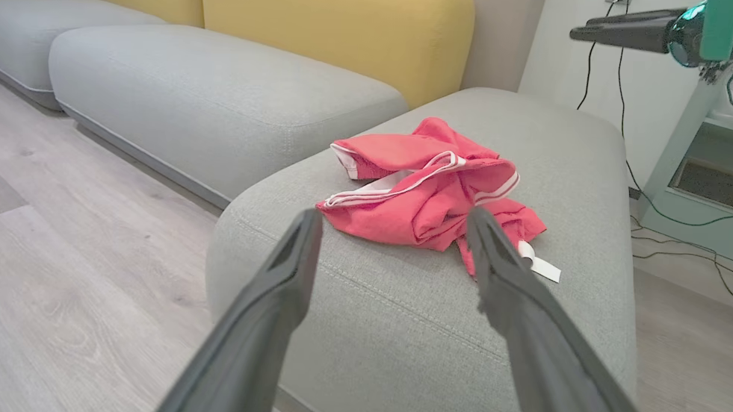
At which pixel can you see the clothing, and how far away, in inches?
(413, 193), 16.0 in

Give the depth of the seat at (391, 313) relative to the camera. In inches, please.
15.7 in

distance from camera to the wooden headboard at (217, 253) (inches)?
The camera can't see the wooden headboard from here.

